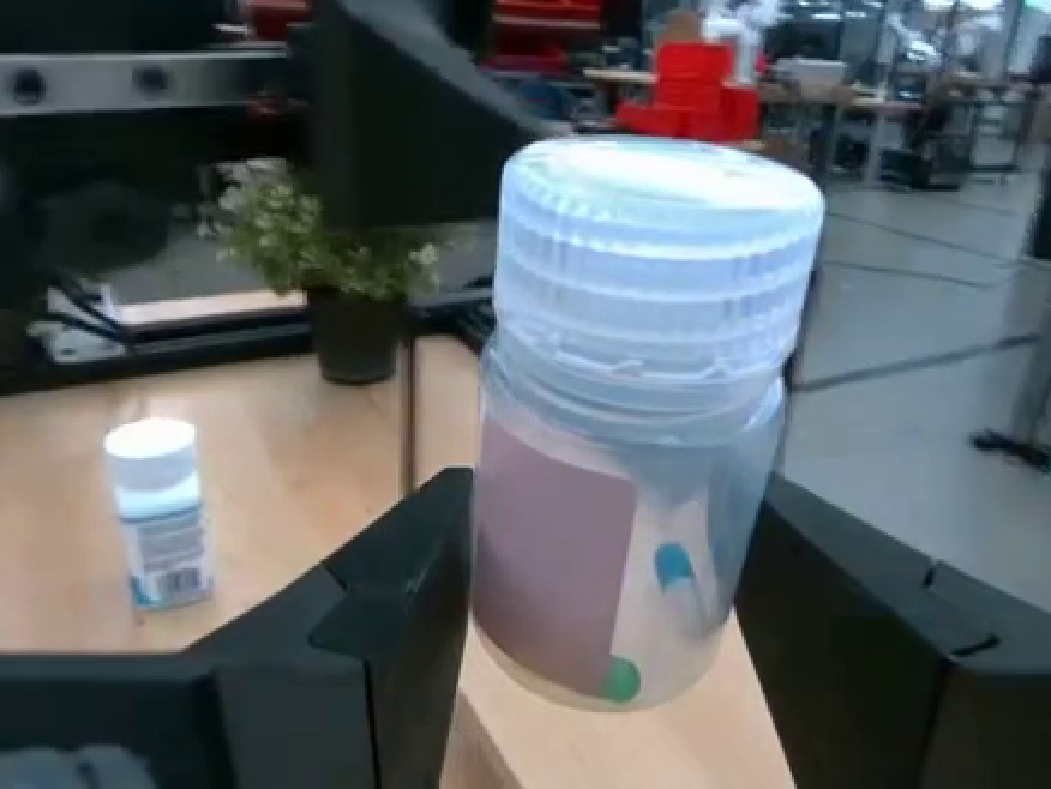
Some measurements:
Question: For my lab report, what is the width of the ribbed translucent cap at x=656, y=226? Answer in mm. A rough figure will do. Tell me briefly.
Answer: I'd put it at 31 mm.

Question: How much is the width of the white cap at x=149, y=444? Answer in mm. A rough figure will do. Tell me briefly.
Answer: My estimate is 39 mm.

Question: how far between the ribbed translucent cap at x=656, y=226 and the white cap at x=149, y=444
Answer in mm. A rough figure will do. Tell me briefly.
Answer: Estimated: 349 mm.

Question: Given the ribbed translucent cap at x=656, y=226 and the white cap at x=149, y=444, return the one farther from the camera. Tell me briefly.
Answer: The white cap is the more distant one.

